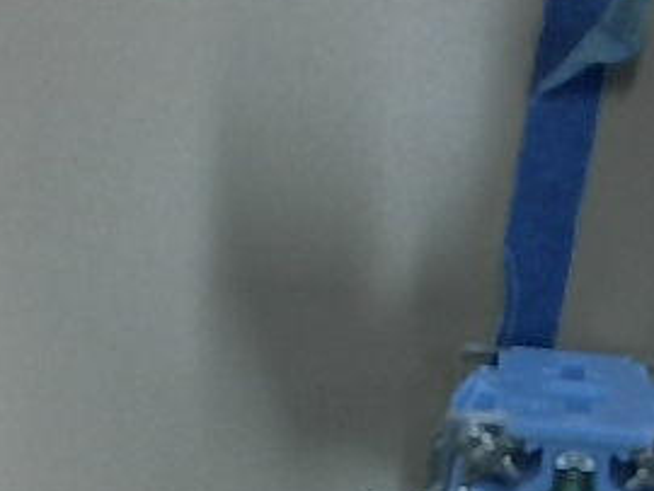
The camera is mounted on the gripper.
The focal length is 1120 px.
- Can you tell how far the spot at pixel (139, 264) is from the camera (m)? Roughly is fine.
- Somewhere near 0.17 metres.
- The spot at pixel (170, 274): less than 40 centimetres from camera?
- yes
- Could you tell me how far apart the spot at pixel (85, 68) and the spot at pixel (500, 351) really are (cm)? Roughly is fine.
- Roughly 7 centimetres in a straight line.
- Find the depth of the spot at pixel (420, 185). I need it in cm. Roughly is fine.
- Somewhere near 16 centimetres.
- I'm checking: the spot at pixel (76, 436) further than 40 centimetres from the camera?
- no
